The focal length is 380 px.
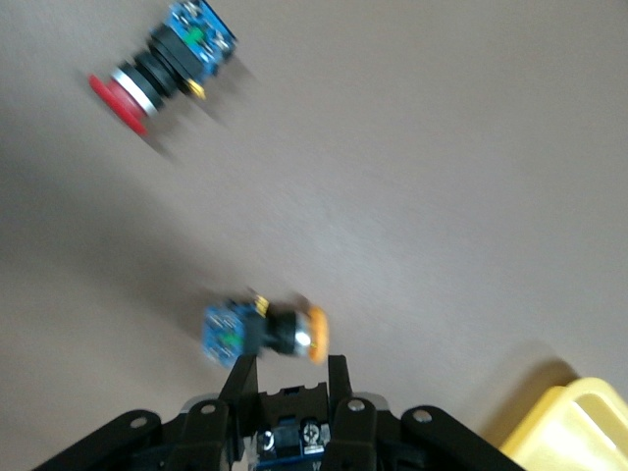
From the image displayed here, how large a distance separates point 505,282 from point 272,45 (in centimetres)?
25.8

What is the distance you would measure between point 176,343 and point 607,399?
358 millimetres

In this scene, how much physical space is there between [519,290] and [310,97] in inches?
9.25

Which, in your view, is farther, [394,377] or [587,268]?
[587,268]

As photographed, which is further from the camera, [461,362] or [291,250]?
[461,362]

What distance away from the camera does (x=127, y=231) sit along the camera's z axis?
0.235 metres

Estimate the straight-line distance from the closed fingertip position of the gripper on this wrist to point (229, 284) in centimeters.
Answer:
10.8

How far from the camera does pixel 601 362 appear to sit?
35.7cm

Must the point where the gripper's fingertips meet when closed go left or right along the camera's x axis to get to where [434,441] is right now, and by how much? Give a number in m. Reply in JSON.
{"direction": "right", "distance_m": 0.041}

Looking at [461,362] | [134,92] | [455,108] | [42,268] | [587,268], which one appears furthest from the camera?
[587,268]

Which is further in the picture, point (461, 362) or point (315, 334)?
point (461, 362)

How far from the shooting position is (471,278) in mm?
307

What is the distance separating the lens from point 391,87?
0.269m

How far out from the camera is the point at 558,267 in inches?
12.96

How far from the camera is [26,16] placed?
0.684ft

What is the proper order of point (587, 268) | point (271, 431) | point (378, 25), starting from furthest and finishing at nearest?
1. point (587, 268)
2. point (378, 25)
3. point (271, 431)

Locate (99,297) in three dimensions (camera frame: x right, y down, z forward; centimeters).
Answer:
(-13.5, 3.8, 23.5)

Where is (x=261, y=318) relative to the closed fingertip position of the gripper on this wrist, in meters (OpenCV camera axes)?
(-0.023, -0.009, 0.073)

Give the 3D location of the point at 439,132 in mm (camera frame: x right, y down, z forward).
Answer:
(92, -78, 283)

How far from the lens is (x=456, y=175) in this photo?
0.292 metres

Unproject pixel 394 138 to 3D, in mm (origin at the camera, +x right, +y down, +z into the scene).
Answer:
(57, -71, 275)

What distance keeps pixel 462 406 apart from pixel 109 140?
1.097 feet

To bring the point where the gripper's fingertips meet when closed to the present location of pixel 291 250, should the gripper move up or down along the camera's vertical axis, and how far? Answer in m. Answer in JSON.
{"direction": "up", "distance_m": 0.050}

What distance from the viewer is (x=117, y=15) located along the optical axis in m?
0.220

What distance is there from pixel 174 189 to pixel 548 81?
11.78 inches

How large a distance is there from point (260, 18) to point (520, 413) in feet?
1.257

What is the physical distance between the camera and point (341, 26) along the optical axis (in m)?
0.255
